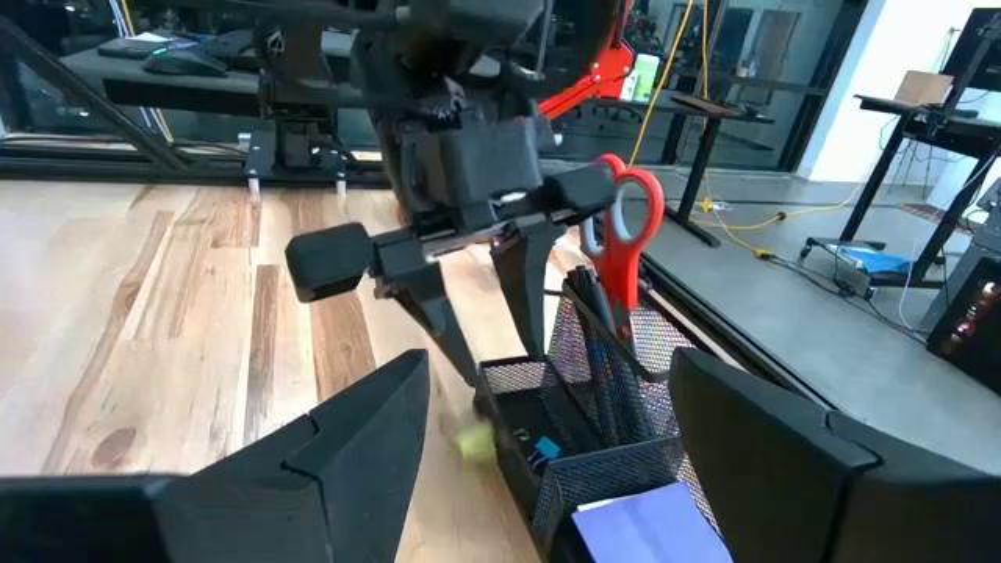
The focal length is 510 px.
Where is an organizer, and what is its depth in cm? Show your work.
Pixel: (585, 398)
Edge pixels: (569, 289), (607, 498)
Size in the image = sqrt((607 - 569)^2 + (498 - 289)^2) = 212 px
Real size: about 13.8 cm
Distance = focal length * real size / size in the image = 510 * 13.8 / 212 = 33.2 cm
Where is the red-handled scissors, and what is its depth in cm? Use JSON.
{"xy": [613, 255], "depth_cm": 32.6}
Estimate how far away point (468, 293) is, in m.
0.508
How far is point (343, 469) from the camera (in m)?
0.062
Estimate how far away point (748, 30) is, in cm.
436.2
